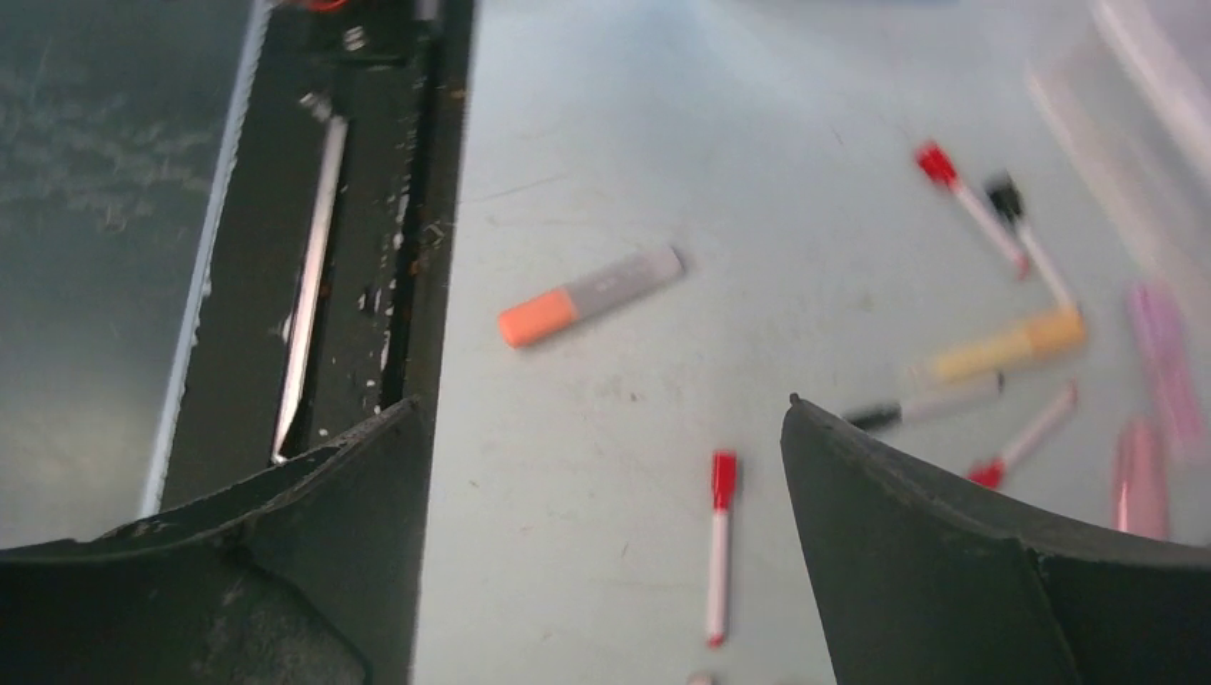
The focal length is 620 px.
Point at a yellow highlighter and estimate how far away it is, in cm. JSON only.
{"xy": [1044, 336], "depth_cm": 37.5}
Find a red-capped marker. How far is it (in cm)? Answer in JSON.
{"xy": [724, 457], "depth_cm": 35.3}
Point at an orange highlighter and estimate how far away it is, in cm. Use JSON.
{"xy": [633, 277], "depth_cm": 38.5}
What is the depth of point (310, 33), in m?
0.44
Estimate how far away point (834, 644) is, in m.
0.11
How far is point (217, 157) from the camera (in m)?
0.41
